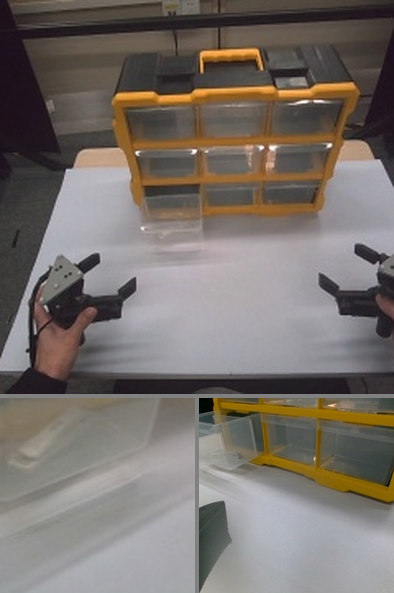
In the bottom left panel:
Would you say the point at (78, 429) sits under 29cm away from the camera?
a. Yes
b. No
a
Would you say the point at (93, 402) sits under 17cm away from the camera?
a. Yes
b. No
b
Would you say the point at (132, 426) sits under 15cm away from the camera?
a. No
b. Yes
a
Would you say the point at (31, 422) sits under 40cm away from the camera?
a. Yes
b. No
a
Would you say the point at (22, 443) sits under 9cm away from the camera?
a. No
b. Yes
a
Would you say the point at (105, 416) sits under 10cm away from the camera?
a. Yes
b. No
b
